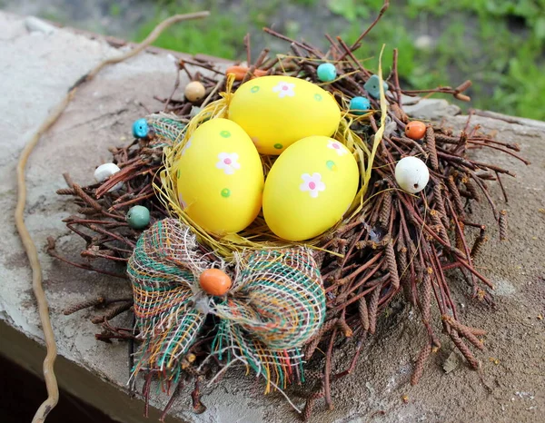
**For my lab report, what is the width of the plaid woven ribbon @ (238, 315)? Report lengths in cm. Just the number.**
8.9

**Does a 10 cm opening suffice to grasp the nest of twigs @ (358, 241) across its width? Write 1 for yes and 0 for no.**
0

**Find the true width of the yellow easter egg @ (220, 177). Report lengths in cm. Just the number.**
4.2

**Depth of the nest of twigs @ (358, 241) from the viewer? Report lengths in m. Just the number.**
0.440

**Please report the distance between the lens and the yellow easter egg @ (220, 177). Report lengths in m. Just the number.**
0.435

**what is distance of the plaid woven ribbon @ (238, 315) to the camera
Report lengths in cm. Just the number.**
40.6

